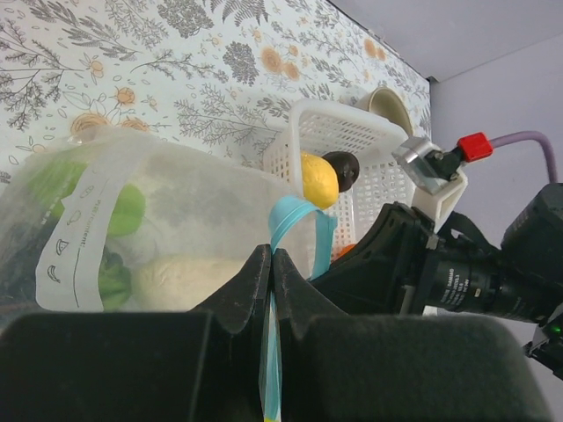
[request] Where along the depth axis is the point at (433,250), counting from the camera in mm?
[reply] approximately 250 mm
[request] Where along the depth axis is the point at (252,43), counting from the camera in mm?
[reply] approximately 495 mm
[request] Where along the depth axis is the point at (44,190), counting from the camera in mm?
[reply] approximately 295 mm
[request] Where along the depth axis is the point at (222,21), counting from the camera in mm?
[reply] approximately 464 mm
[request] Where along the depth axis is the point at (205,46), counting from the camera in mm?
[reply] approximately 443 mm
